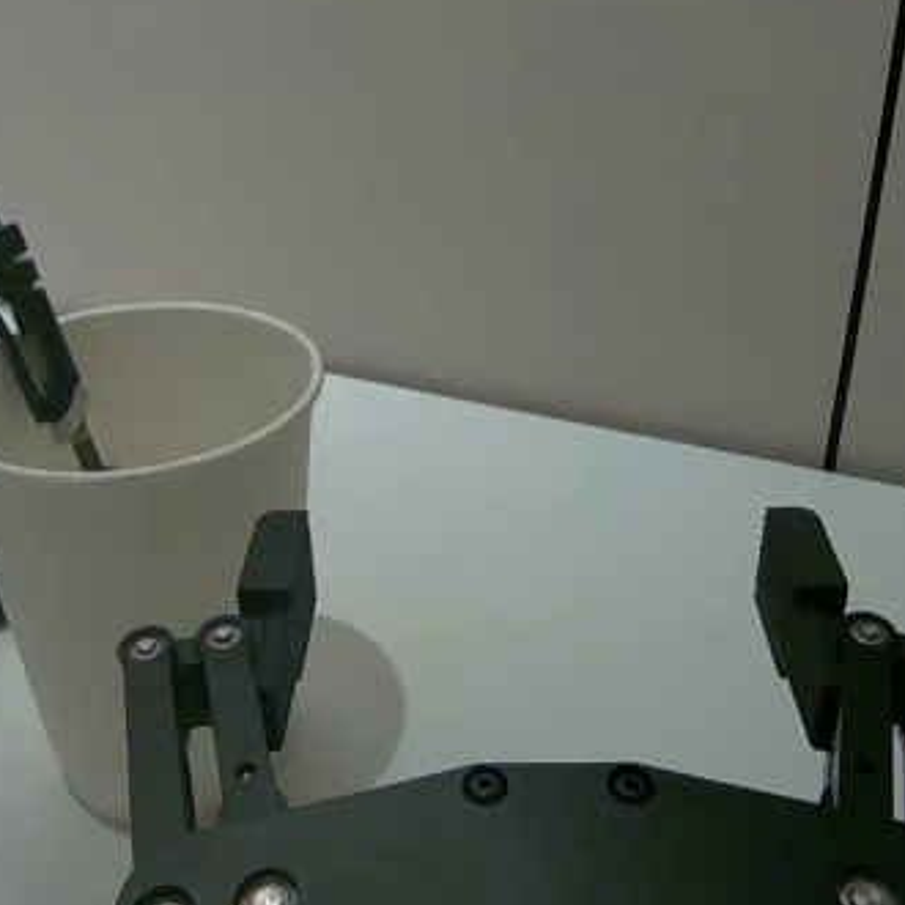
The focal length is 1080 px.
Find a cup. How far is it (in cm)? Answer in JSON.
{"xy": [198, 388], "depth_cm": 29.4}
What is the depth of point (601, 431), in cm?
47.4
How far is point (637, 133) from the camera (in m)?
0.423
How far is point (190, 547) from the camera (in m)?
0.231
